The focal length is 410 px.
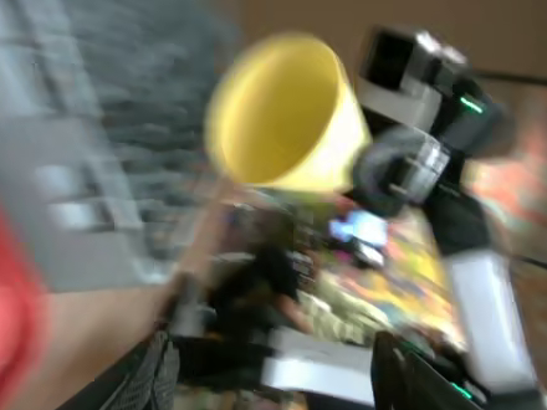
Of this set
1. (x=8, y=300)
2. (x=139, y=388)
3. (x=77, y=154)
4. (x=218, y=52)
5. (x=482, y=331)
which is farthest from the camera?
(x=218, y=52)

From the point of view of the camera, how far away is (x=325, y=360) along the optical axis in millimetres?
485

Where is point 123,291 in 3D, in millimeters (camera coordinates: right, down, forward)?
(-178, 103, 478)

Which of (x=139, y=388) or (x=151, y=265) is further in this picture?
(x=151, y=265)

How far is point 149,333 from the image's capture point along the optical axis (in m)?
0.532

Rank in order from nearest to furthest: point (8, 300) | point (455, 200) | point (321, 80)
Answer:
point (321, 80) → point (8, 300) → point (455, 200)

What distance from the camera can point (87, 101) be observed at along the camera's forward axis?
0.863 ft

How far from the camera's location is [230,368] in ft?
1.595

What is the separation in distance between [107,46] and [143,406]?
1.472 feet

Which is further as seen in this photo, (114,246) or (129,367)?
(114,246)

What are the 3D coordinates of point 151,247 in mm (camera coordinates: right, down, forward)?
(-115, 40, 379)

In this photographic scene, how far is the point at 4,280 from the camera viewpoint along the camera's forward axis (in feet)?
1.005

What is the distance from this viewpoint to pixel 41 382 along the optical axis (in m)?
0.343

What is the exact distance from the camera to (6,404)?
0.307 meters

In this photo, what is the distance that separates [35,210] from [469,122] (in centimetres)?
35.8

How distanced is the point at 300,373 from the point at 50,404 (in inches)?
10.36

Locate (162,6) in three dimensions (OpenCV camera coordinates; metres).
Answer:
(-0.147, -0.262, 0.534)

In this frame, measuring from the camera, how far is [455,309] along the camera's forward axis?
0.410 m

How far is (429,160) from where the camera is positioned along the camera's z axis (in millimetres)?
275

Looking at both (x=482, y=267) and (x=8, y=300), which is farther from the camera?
(x=482, y=267)

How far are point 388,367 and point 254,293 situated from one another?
1896mm

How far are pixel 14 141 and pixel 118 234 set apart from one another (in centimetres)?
9.6

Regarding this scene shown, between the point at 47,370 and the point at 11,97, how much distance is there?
235mm
